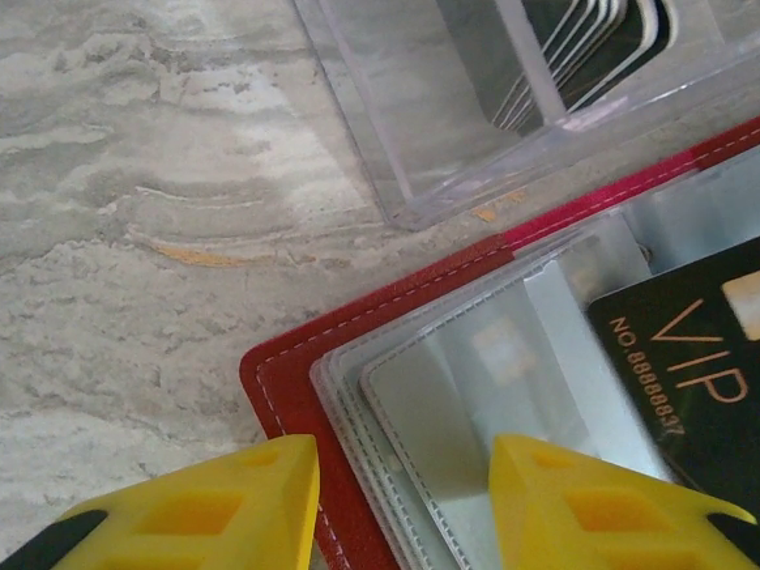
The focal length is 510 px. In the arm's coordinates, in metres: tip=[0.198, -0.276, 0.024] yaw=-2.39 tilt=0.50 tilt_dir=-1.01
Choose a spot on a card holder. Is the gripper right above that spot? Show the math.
Card holder: at (299, 375)
Spot straight below the gripper: (402, 457)
Offset right in the picture ≈ -0.020 m
Offset up in the picture ≈ 0.014 m
Picture right, in the arm's axes = (cos(yaw), sin(yaw)) = (cos(-2.39), sin(-2.39)) = (-0.731, -0.683)
Picture up, in the arm's axes = (-sin(yaw), cos(yaw)) = (0.683, -0.731)
Move = offset right × picture right + offset up × picture up = -0.020 × (-0.731, -0.683) + 0.014 × (0.683, -0.731) = (0.024, 0.003) m
Goal = tip + move = (0.198, -0.276) + (0.024, 0.003) = (0.222, -0.273) m
Distance to move = √(0.024² + 0.003²) = 0.024 m
Lined up (within 0.02 m)? 0.024 ≥ 0.02, so no
